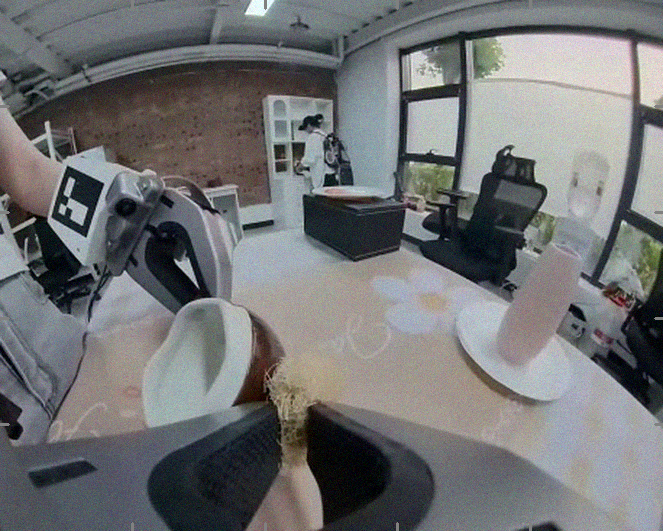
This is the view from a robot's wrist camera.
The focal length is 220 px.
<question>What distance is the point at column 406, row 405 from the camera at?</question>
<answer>0.16 m</answer>
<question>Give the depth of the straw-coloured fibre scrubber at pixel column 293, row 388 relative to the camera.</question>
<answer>0.09 m</answer>
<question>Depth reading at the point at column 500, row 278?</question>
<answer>1.22 m</answer>
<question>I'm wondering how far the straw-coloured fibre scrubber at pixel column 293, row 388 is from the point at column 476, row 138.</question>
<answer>2.88 m</answer>
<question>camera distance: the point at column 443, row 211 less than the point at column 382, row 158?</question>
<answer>Yes</answer>
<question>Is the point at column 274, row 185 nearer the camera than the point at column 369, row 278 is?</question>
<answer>No</answer>
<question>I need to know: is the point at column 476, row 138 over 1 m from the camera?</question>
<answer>Yes</answer>
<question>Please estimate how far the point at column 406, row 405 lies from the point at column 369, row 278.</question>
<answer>0.22 m</answer>
